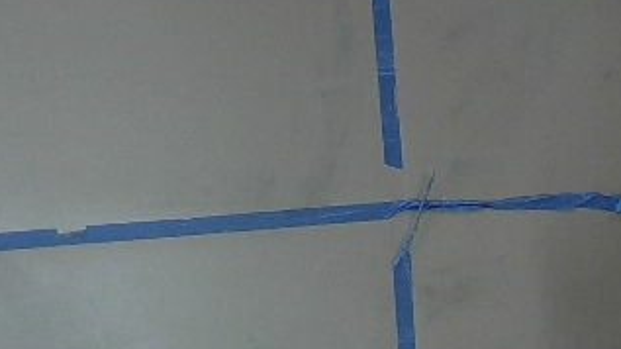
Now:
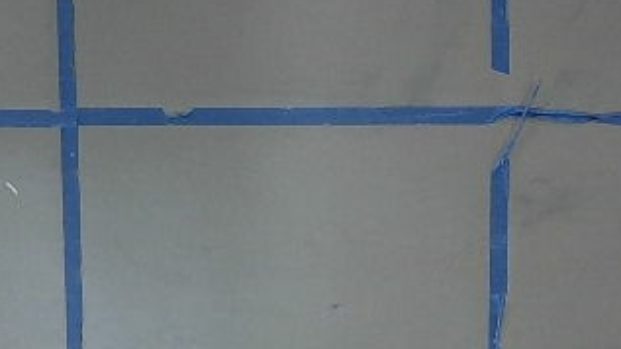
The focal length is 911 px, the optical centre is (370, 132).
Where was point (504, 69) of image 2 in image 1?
[397, 164]
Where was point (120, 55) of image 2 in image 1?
[9, 179]
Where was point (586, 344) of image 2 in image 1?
out of view
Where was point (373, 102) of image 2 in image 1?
[270, 207]
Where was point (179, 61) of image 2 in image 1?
[70, 180]
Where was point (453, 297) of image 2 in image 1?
out of view
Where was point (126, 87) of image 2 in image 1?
[17, 210]
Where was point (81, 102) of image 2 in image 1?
out of view
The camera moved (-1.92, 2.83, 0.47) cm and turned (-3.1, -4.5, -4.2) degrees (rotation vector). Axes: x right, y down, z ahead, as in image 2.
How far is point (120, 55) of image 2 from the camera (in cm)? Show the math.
Same point in image 1: (9, 179)
Lens distortion: small
Without the rotation = (9, 179) rotated by (3.1, 4.5, 4.2) degrees = (89, 106)
Disparity in y = 106 - 55 = 51 px
Pixels from centre = 106 - 132 = -26 px
Depth = (focal length * move down - pixels from centre * move ahead) / disparity = (911 * 2.83 - (-26) * 0.47) / 51 = (2578.13 - (-12.22)) / 51 = 2590.35 / 51 = 50.8 cm
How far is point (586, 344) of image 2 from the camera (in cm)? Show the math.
Same point in image 1: out of view, so can't triangulate
Depth by eye ~ 51.5 cm
